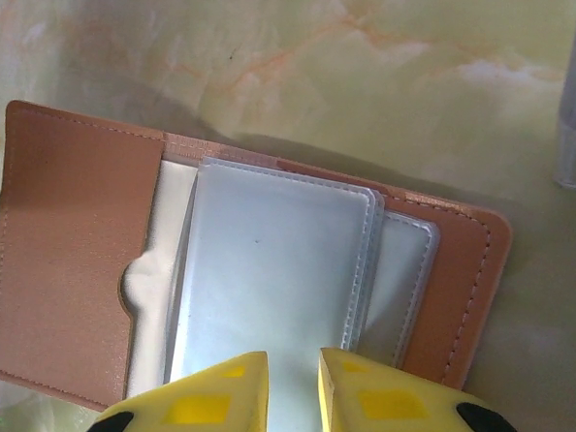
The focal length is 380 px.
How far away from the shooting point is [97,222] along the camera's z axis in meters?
0.130

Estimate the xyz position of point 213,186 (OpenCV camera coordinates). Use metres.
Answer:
(-0.021, -0.008, 0.105)

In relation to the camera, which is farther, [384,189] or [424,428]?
[384,189]

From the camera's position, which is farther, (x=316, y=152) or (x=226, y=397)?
(x=316, y=152)

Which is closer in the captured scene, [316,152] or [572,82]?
[572,82]

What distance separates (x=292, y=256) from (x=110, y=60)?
129 mm

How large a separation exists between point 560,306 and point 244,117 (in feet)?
0.305

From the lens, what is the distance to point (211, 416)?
0.236ft

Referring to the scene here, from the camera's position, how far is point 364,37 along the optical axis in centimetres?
9.3

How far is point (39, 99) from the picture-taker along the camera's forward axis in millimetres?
205

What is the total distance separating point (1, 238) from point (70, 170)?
0.138ft

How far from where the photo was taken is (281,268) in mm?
96

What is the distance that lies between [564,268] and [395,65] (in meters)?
0.056

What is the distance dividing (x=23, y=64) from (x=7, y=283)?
0.470 ft

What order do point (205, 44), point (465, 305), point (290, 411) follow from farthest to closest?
point (205, 44)
point (290, 411)
point (465, 305)

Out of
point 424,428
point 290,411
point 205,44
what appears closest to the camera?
point 424,428

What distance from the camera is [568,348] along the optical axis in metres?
0.070

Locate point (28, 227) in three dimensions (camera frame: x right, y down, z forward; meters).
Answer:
(-0.094, 0.004, 0.136)

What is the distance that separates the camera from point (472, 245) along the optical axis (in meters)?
0.078

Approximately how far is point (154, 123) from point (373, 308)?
0.107 metres

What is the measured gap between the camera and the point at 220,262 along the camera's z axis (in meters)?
0.106

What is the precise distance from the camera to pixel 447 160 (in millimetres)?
83

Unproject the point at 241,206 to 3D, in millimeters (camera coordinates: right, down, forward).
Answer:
(-12, -2, 101)
